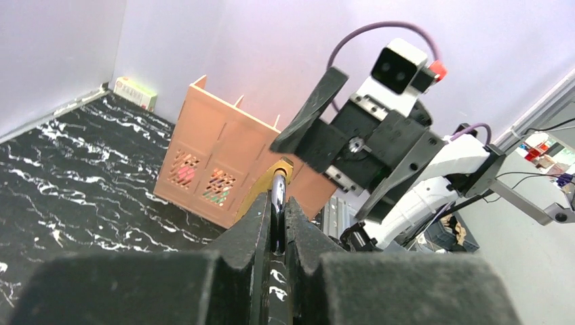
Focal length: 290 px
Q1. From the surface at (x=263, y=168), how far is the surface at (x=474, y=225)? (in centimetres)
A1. 302.5 centimeters.

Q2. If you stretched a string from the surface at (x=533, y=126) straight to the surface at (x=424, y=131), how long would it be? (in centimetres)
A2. 65.2 centimeters.

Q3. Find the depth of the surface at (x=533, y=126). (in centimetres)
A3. 71.8 centimeters.

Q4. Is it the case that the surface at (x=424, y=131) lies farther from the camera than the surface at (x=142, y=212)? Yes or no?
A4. No.

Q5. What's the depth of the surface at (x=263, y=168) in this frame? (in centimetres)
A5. 56.5 centimeters.

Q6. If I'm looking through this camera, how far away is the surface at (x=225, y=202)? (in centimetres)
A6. 62.6 centimeters.

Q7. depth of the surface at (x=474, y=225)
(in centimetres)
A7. 283.2 centimeters.

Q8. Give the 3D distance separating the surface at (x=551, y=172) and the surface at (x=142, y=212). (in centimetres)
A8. 325.6 centimeters.

